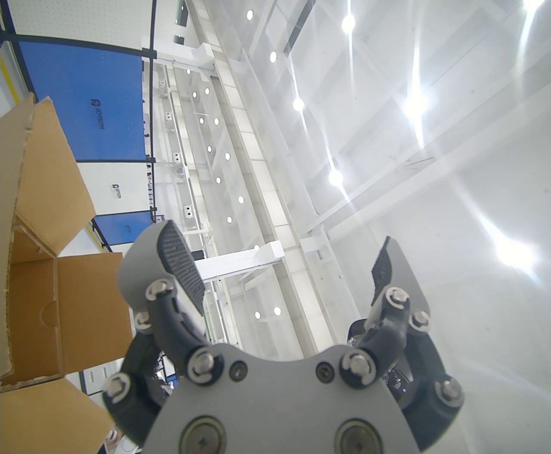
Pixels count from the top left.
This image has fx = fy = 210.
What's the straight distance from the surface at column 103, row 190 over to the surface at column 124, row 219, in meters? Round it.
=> 0.91 m
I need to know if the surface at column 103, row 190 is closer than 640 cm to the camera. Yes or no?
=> yes
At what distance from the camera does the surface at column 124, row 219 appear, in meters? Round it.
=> 3.71 m
